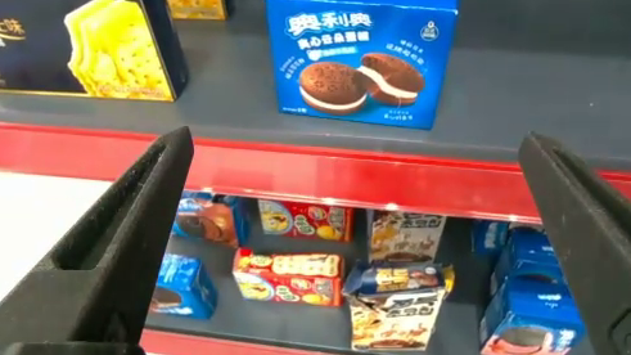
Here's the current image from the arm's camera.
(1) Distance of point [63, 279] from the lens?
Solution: Approximately 7.6 centimetres.
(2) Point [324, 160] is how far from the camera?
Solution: Approximately 28.6 centimetres.
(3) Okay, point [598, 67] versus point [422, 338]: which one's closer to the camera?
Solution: Point [598, 67].
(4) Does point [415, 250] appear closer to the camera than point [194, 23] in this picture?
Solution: No.
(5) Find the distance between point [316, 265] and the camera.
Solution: Approximately 57.3 centimetres.
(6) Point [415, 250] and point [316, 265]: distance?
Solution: Approximately 15.8 centimetres.
